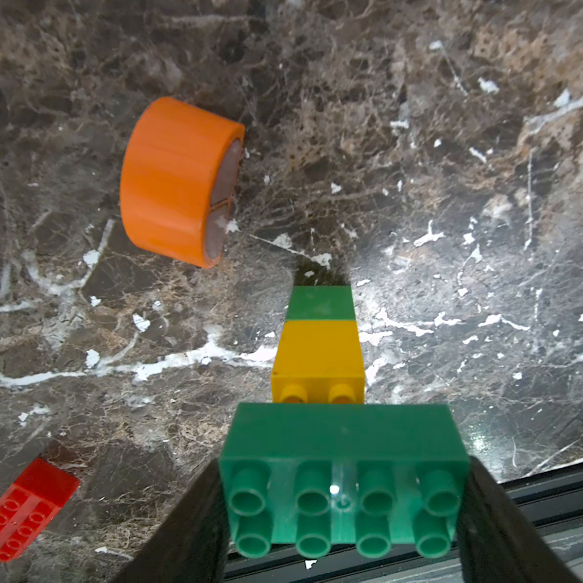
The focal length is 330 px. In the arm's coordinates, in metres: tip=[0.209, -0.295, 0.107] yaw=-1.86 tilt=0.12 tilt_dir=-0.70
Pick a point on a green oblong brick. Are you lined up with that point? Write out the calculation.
Green oblong brick: pixel (316, 302)
Going straight down, the gripper lands at: (340, 477)
Offset right in the picture ≈ -0.008 m
Offset up in the picture ≈ 0.021 m
Picture right, in the arm's axes = (cos(yaw), sin(yaw)) = (cos(-1.86), sin(-1.86)) = (-0.285, -0.958)
Picture up, in the arm's axes = (-sin(yaw), cos(yaw)) = (0.958, -0.285)
Move = offset right * picture right + offset up * picture up = -0.008 * (-0.285, -0.958) + 0.021 * (0.958, -0.285) = (0.022, 0.002) m
Goal = tip + move = (0.209, -0.295) + (0.022, 0.002) = (0.231, -0.293) m
Length of the move = sqrt(0.022^2 + 0.002^2) = 0.022 m
Lined up (within 0.02 m)? 0.022 >= 0.02, so no
